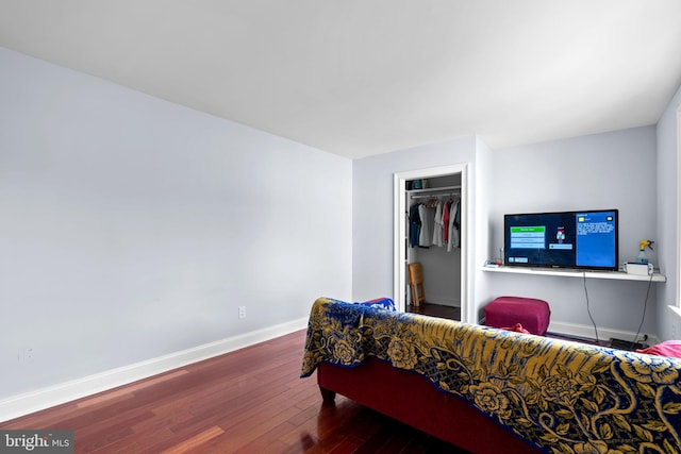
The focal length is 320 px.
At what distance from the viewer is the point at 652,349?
141 cm

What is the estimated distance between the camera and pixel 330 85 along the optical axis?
2.56 m

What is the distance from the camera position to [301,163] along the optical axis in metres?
4.17

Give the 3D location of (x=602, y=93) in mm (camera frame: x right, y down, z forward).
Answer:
(2149, -1098, 2637)

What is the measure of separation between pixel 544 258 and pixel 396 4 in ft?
10.7

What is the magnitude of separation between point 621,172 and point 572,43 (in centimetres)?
243

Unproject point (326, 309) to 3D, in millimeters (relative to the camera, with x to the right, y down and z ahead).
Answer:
(-99, 570, 2211)

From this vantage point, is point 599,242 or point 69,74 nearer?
point 69,74

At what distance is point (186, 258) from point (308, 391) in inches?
64.2

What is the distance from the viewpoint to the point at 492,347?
57.4 inches

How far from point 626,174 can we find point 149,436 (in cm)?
495

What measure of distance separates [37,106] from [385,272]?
154 inches

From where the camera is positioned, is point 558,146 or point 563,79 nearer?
point 563,79

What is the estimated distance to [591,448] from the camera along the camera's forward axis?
3.93ft

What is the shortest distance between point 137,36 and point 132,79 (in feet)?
2.14

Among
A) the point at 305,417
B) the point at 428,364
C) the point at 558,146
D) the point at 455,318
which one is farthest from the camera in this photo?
the point at 455,318

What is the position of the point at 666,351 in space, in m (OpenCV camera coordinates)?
(1.36, 0.52, 1.35)

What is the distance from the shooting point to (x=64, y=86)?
234cm

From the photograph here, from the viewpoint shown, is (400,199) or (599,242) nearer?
(599,242)

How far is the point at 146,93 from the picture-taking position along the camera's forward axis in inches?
108

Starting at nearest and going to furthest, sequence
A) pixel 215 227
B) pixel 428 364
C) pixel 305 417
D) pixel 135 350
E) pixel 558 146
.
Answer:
pixel 428 364
pixel 305 417
pixel 135 350
pixel 215 227
pixel 558 146

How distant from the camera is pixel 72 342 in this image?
2.36 m

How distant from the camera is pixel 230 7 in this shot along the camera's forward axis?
1.70m
